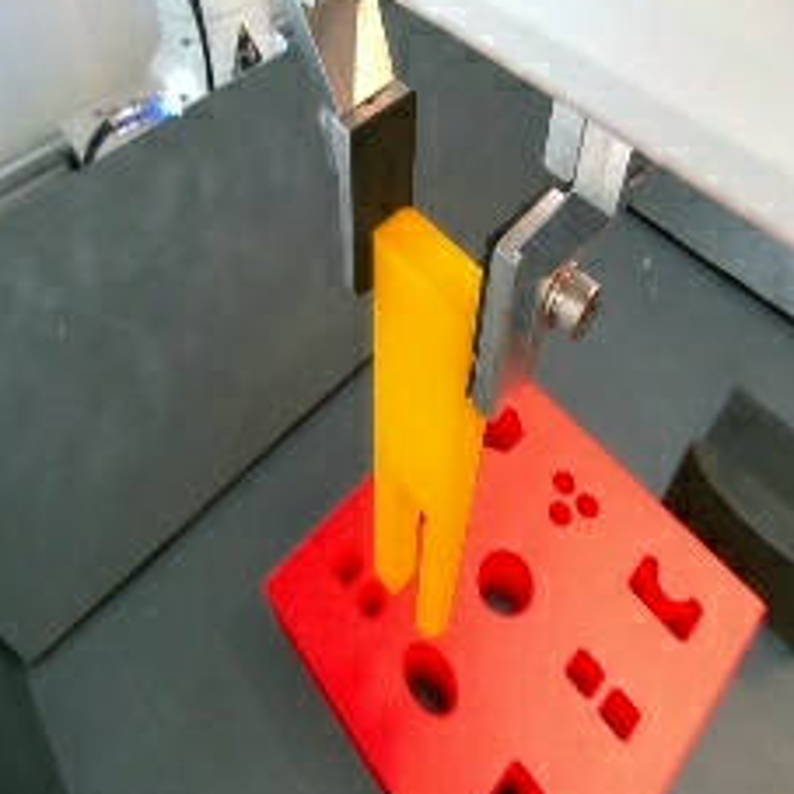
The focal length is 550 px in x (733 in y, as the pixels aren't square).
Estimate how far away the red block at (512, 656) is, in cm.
32.7
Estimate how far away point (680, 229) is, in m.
0.584
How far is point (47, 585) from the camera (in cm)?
39.3
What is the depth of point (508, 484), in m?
0.397
